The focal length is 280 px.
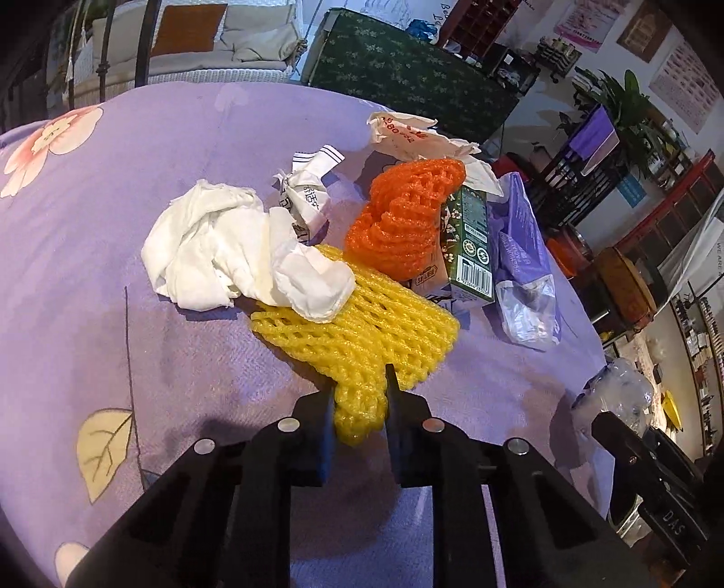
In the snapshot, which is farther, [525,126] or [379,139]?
[525,126]

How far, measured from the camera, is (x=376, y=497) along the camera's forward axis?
100 millimetres

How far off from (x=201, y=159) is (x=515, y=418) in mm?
286

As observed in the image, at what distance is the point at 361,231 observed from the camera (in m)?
0.143

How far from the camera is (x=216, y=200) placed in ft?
0.366

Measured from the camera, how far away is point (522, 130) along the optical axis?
2002 mm

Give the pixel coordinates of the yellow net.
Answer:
(362,334)

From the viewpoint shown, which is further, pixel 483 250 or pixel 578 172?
pixel 578 172

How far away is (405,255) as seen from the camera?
0.140 metres

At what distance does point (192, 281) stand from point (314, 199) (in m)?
0.084

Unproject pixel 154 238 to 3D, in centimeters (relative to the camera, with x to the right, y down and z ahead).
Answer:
(-10.4, -3.3, 10.6)

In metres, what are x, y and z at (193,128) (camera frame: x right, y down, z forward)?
(-0.147, -0.152, 0.169)

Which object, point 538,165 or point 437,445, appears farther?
point 538,165

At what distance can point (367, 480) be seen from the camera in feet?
0.342

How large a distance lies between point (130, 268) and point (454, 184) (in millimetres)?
179

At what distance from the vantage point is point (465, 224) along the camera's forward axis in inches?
6.98

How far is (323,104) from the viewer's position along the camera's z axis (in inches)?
9.66

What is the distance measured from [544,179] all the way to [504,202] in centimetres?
145.4
